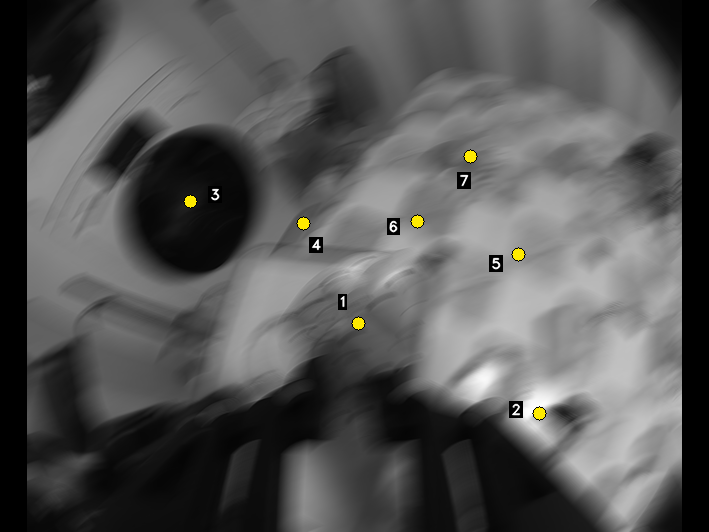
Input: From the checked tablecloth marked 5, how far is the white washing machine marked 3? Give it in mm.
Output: The straight-line distance between the checked tablecloth marked 5 and the white washing machine marked 3 is 835 mm.
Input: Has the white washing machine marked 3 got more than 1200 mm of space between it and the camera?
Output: no
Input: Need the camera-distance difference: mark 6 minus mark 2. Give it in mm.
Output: Along the optical axis, mark 6 is offset behind mark 2 by 112 mm.
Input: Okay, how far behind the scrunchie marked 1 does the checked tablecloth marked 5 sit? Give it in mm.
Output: Depth-wise, the checked tablecloth marked 5 exceeds the scrunchie marked 1 by 101 mm.
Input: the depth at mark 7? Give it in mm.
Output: The photo places mark 7 at a depth of 257 mm.
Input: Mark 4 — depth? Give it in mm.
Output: The z-distance from the camera to mark 4 is 1126 mm.
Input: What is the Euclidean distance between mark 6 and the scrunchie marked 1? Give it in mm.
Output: The estimated distance from the scrunchie marked 1 to mark 6 is 186 mm.
